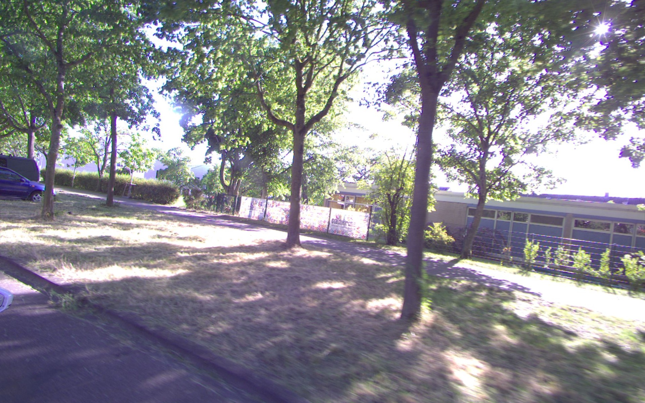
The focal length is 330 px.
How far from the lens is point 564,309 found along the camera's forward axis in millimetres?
7312

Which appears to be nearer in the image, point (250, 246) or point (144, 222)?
point (250, 246)

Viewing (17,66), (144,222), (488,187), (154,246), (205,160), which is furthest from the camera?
(205,160)

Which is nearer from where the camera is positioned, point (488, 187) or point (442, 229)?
point (488, 187)

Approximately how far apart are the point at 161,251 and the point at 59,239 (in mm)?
2216

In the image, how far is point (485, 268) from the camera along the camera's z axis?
12584 mm

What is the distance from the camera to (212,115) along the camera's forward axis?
9.33 metres

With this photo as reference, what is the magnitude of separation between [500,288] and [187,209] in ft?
71.0

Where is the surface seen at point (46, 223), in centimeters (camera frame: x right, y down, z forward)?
(-780, 36, 933)

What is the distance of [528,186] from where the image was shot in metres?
15.1

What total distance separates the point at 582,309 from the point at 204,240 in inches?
394

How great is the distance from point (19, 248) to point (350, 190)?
21823mm

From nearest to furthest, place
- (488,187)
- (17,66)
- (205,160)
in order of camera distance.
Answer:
(17,66)
(488,187)
(205,160)

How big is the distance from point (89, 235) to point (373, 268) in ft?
24.1

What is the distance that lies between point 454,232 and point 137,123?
712 inches

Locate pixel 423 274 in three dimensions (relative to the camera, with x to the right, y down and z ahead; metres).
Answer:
(1.37, 0.85, 4.55)

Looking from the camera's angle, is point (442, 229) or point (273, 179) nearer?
point (442, 229)

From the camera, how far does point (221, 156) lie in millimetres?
25049

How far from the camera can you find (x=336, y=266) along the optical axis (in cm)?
863

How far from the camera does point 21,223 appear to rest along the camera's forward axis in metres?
8.88

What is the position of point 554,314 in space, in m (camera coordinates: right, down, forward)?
(4.69, 2.04, 6.75)

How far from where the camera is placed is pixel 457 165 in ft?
52.7

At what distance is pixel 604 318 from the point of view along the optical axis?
6.85 meters
